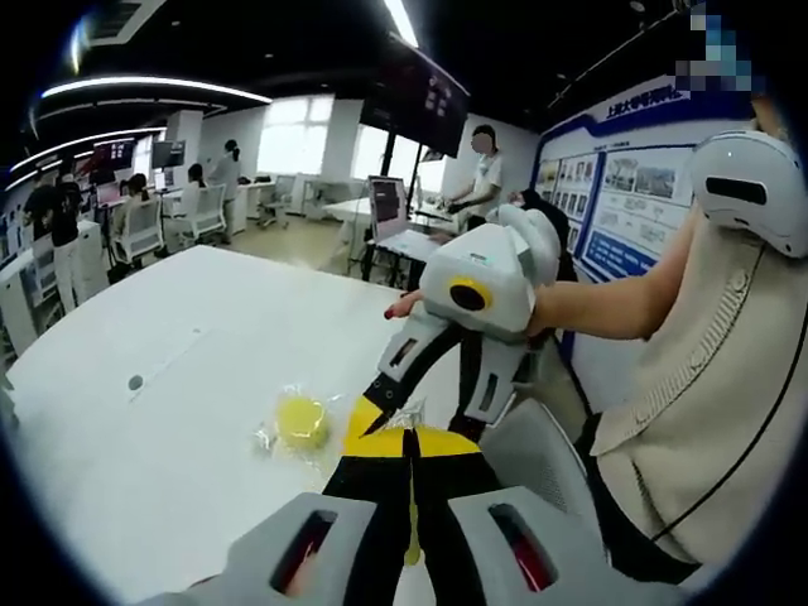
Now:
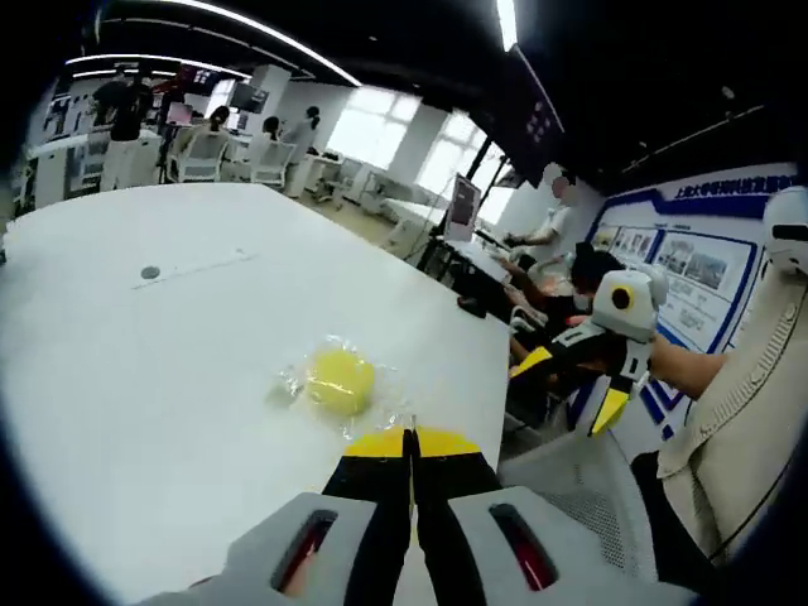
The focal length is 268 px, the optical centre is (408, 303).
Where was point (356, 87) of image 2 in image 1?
[268, 104]
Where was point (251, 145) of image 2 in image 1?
[183, 199]
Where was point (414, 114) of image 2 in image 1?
[331, 112]
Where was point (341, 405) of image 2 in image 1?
[305, 444]
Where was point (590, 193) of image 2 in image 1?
[522, 135]
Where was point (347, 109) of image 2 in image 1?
[266, 128]
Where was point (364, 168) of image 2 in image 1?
[298, 180]
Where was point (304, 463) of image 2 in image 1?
[293, 495]
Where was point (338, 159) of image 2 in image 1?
[271, 180]
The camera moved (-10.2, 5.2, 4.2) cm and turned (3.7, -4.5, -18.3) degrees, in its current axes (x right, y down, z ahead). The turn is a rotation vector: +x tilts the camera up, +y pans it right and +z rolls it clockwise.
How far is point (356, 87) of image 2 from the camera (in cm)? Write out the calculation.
Same point in image 1: (268, 104)
Lens distortion: too large to triangulate
Depth by eye ≈ 432.2 cm
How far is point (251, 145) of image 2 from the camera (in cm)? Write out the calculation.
Same point in image 1: (183, 199)
Lens distortion: too large to triangulate
Depth by eye ≈ 219.2 cm
